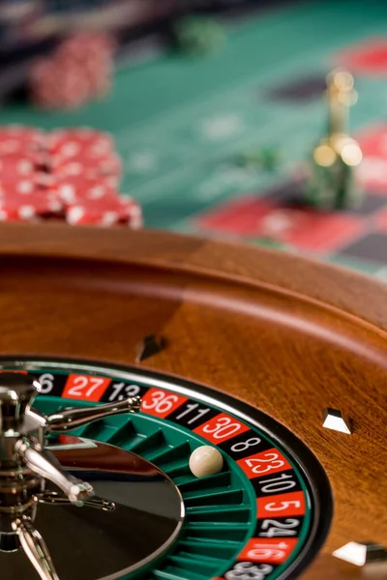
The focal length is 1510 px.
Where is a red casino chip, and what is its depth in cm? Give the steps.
Position in the image: (105, 213)
Endpoints: (66, 213), (140, 213)
Size in the image = 140 - 66 = 74 px
Real size ~ 4.0 cm
Distance = focal length * real size / size in the image = 1510 * 4.0 / 74 = 81.6 cm
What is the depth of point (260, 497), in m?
0.58
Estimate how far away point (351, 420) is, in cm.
59.9
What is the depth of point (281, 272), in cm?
63.9
